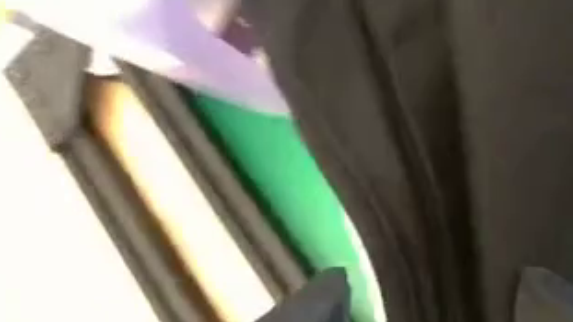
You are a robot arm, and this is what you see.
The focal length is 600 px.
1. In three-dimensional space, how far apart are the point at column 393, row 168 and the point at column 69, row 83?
The distance separating the point at column 393, row 168 and the point at column 69, row 83 is roughly 25.7 cm.
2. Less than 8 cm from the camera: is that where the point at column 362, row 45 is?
No
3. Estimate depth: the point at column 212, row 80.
Relative to the camera, the point at column 212, row 80 sits at a depth of 22.2 cm.
